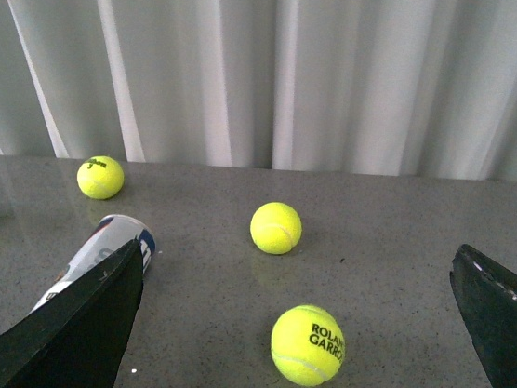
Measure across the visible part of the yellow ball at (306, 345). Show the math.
Real size ≈ 6.6 cm
Opposite edges: (271, 345), (344, 345)
Apparent size = 344 - 271 = 73 px
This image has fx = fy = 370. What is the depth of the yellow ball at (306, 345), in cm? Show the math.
Depth = focal length * real size / apparent size = 370 * 6.6 / 73 = 33.5 cm
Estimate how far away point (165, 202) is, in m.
0.61
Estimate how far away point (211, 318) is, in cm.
41.0
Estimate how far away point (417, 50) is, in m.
0.56
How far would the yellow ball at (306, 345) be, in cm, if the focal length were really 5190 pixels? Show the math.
Depth = focal length * real size / apparent size = 5190 * 6.6 / 73 = 469.2 cm
